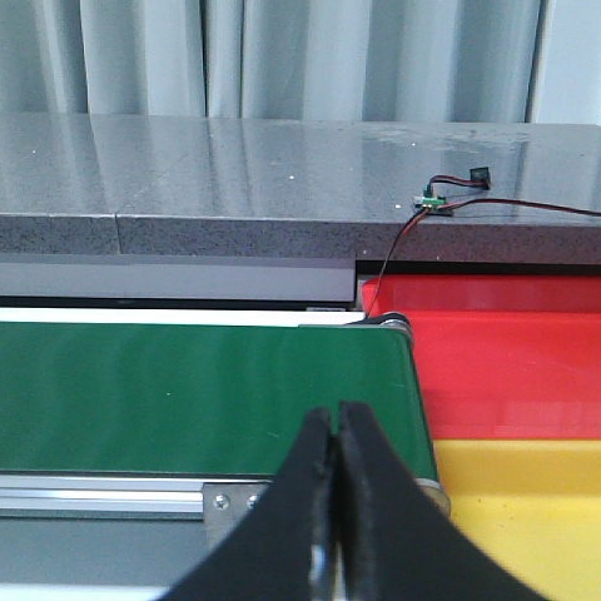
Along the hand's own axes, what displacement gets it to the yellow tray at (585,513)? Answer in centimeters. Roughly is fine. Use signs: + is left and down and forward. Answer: -14, 18, 19
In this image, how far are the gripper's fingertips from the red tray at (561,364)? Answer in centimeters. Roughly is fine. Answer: 44
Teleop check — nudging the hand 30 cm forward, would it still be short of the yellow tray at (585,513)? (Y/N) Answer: N.
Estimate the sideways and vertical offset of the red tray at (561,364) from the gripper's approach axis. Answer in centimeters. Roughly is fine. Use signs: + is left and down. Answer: -19, 17
